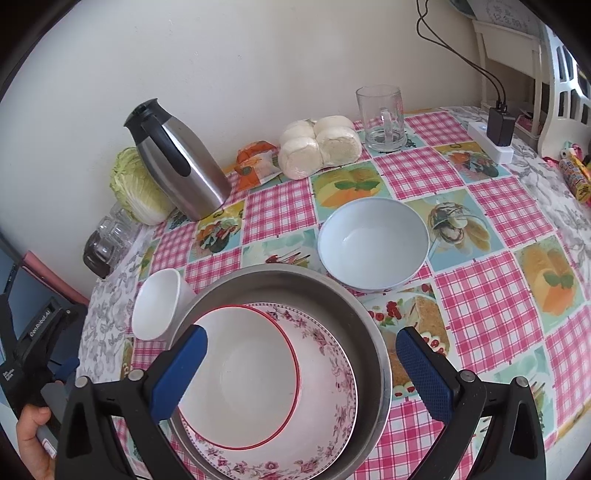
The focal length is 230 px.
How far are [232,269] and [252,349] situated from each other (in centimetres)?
15.2

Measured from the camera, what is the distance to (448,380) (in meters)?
0.060

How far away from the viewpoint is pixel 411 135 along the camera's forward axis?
1.226ft

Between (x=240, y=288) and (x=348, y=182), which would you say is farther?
(x=348, y=182)

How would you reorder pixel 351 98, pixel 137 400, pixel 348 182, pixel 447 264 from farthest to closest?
1. pixel 351 98
2. pixel 348 182
3. pixel 447 264
4. pixel 137 400

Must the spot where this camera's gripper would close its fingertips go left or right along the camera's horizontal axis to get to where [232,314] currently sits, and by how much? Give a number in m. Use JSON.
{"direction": "left", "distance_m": 0.057}

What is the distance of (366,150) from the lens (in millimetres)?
387

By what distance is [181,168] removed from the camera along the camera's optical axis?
0.313m

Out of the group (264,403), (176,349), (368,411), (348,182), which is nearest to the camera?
(176,349)

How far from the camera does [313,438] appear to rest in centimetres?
15.4

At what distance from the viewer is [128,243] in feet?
1.633

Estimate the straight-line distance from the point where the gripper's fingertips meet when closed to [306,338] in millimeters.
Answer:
80

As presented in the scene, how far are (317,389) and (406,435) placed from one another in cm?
10.3

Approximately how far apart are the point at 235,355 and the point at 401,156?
39.8 cm

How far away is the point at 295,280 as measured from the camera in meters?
0.219

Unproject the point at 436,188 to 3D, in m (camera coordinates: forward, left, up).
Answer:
(0.284, -0.205, 0.109)

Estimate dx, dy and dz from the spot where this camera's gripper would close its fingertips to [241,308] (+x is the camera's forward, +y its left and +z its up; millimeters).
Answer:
(42, 47, -1)

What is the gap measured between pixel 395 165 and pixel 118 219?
671mm

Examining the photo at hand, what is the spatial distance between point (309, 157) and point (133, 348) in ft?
1.564

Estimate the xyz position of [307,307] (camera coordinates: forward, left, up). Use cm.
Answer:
(21.9, -0.8, -4.6)

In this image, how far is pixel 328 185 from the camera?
14.04 inches

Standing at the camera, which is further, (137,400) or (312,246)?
(312,246)

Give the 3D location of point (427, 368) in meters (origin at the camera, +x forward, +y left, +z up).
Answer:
(0.073, -0.051, -0.043)

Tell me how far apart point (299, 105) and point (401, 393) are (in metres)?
0.583

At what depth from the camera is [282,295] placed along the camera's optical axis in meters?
0.232

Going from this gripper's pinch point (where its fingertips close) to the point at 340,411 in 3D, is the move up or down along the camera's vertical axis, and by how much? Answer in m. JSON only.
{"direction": "down", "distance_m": 0.089}

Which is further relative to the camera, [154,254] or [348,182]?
[154,254]
